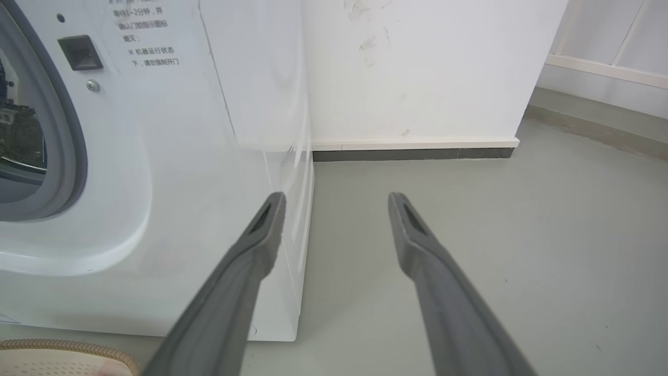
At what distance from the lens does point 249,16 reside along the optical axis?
0.724 ft

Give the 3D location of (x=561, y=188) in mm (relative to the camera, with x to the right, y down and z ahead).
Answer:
(696, 11, 755)

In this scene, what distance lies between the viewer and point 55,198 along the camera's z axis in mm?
254

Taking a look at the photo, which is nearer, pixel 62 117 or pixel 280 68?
pixel 62 117

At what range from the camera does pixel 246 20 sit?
0.696 ft

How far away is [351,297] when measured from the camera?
0.527 meters

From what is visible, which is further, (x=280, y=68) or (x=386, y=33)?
(x=386, y=33)

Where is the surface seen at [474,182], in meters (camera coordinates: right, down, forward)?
(0.443, -0.007, 0.796)

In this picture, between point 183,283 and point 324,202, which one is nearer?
point 183,283

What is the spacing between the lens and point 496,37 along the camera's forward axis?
0.660 meters

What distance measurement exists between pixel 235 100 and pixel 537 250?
2.372 feet

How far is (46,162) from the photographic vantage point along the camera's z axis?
233mm

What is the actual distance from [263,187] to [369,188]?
571 millimetres

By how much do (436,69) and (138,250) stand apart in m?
0.779

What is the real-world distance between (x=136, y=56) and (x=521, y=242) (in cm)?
77.1

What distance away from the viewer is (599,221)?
25.56 inches

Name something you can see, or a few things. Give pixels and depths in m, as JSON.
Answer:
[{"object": "white wall", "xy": [417, 67], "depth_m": 0.716}]

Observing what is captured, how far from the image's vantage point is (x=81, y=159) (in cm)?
22.7
